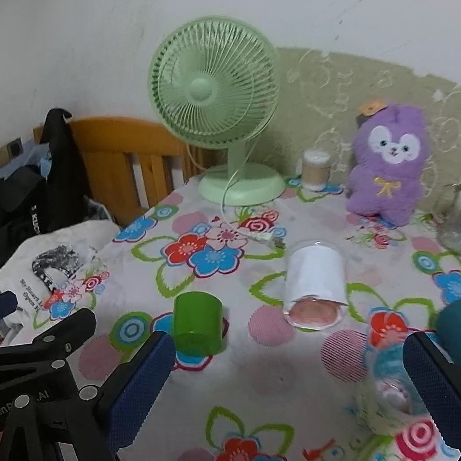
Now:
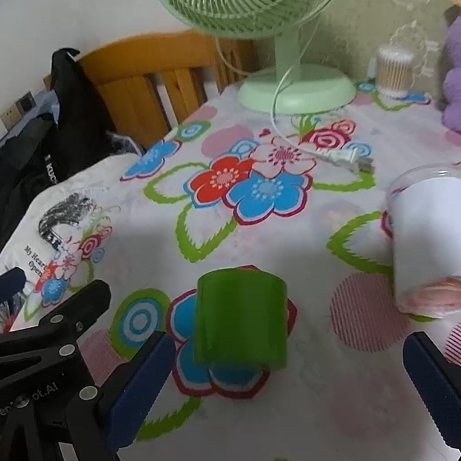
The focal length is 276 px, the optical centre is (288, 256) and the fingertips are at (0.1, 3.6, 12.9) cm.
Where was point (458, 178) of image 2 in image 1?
[324, 246]
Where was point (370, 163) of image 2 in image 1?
[281, 241]
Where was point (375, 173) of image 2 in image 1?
[285, 248]
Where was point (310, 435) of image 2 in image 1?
[236, 392]
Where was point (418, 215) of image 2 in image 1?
[295, 268]
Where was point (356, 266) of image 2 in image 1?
[266, 301]
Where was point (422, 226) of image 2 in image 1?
[296, 273]
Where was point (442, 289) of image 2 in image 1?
[306, 305]
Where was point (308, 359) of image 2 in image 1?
[235, 350]
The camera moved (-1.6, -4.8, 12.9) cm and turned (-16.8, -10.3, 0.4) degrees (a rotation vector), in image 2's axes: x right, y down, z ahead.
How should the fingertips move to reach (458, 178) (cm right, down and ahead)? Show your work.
In image 1: (324, 246)
Lens distortion: too large to triangulate
Depth ≈ 13.9 cm
Right of the camera ≈ 10.3 cm
Down from the camera ≈ -4.7 cm
From the fingertips = (right, down, depth) − fingertips = (10.3, -4.7, 13.9) − (0.1, 3.6, 12.9) = (10.2, -8.3, 1.0) cm
Between the fingers? no
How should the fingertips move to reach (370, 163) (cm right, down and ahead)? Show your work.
In image 1: (281, 241)
Lens distortion: too large to triangulate
Depth ≈ 22.8 cm
Right of the camera ≈ 7.3 cm
Down from the camera ≈ -8.3 cm
From the fingertips = (right, down, depth) − fingertips = (7.3, -8.3, 22.8) − (0.1, 3.6, 12.9) = (7.2, -11.9, 9.9) cm
Between the fingers? no
